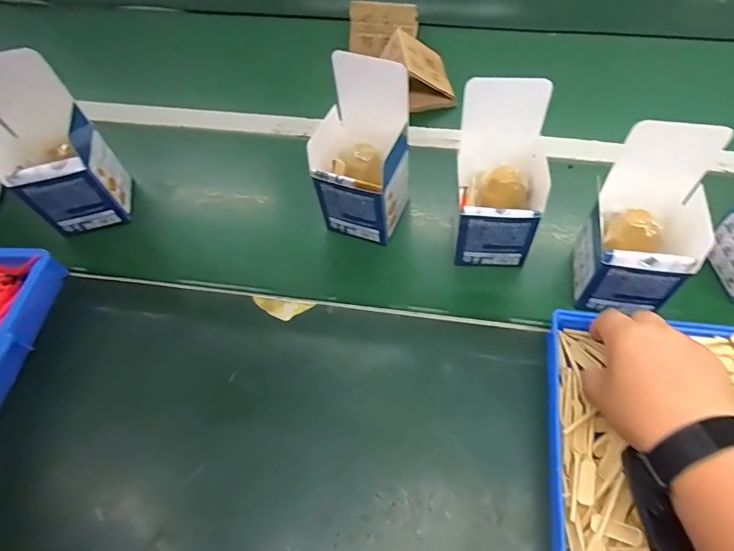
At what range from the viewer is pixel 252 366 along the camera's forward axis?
1.556ft

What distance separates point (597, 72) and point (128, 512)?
88.4 cm

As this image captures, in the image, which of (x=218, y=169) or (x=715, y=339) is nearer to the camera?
(x=715, y=339)

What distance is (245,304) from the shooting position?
50.1cm

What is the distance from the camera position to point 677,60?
68.4cm

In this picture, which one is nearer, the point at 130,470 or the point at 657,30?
the point at 130,470

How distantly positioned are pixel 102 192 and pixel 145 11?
450 millimetres

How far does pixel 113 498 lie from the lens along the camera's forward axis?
423 millimetres

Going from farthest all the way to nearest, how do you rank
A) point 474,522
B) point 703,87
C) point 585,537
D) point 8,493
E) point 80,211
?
point 703,87
point 80,211
point 8,493
point 474,522
point 585,537

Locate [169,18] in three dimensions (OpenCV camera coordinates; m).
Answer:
(-0.345, -0.454, 0.825)

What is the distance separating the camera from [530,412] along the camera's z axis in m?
0.415

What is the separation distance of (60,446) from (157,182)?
0.382 m

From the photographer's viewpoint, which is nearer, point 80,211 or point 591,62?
point 80,211

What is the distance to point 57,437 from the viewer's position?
1.462 feet

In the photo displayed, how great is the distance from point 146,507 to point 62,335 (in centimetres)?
19.3

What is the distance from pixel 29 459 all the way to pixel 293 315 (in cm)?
26.7

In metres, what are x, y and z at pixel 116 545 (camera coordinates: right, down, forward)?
(-0.213, 0.231, 0.405)

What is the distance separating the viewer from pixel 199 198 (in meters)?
0.755

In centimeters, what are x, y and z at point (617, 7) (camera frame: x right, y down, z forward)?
(43.6, -46.6, 74.2)

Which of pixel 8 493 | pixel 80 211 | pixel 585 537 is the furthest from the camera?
pixel 80 211

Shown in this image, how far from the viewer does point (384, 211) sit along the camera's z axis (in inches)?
19.42

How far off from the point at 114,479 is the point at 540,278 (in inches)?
18.72

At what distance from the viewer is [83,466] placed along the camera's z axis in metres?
0.436
